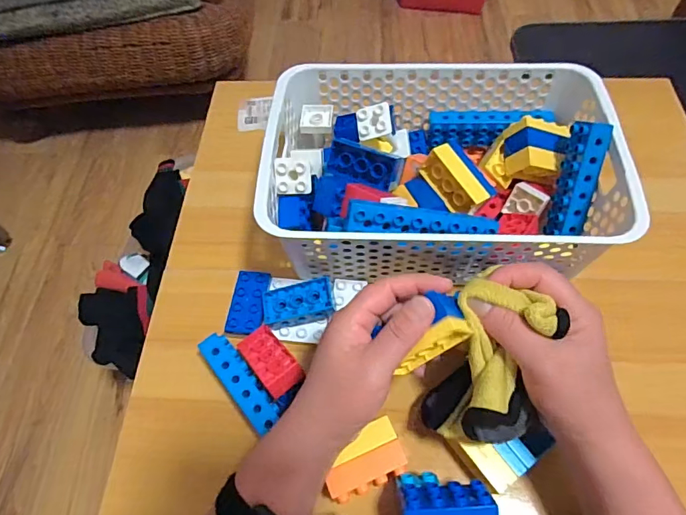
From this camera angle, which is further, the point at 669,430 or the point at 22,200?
the point at 22,200

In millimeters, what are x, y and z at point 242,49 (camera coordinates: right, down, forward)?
(-250, -518, 1130)

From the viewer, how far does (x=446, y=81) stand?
46.0cm

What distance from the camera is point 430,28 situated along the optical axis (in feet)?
5.113

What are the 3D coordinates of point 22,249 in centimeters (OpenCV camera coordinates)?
(-77.9, -1.9, 110.5)

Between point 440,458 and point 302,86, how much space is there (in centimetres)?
37.5

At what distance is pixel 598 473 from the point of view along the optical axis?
0.949 feet

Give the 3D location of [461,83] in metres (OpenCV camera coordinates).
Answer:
(0.120, -0.176, 0.460)

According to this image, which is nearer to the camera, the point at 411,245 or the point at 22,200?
the point at 411,245

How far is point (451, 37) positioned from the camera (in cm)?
151.9

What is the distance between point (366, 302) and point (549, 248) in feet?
0.533

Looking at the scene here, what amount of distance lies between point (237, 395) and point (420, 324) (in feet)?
0.585

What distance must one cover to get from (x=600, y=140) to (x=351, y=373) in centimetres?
30.4

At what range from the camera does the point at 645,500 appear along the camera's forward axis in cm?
27.8

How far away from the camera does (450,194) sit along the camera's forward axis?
16.22 inches

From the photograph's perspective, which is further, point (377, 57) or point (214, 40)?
point (377, 57)

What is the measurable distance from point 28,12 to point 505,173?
108.0 centimetres

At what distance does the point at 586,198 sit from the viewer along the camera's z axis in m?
0.413

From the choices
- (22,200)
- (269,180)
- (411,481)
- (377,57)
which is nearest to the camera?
(411,481)

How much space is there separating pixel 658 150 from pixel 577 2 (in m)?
1.365

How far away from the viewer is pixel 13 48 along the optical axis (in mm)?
1004

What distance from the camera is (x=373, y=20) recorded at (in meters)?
1.588

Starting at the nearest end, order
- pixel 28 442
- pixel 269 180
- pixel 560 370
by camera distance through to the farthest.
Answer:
pixel 560 370 < pixel 269 180 < pixel 28 442
